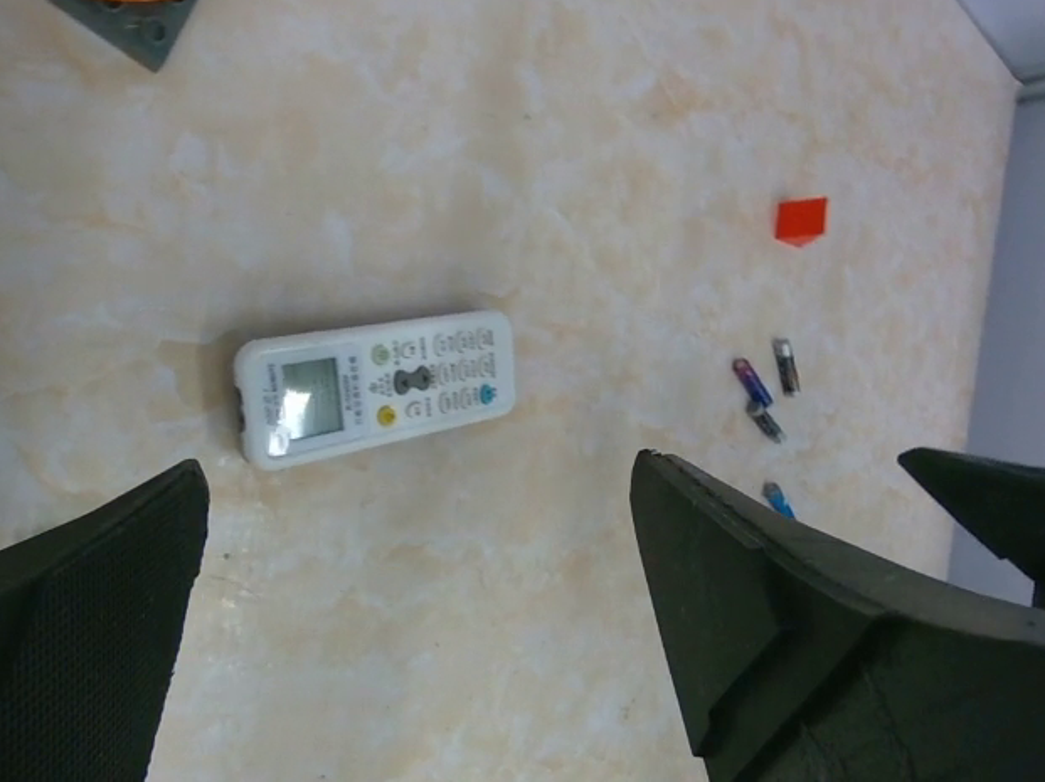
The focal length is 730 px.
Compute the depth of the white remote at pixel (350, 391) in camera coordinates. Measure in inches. The white remote at pixel (350, 391) is at a depth of 11 inches.
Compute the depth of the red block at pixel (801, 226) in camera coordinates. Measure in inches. The red block at pixel (801, 226) is at a depth of 19 inches.
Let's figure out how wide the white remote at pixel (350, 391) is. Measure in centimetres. Edge to edge, the white remote at pixel (350, 391) spans 5 centimetres.
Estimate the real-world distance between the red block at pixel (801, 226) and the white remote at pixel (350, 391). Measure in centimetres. The segment joining the red block at pixel (801, 226) and the white remote at pixel (350, 391) has a length of 36 centimetres.
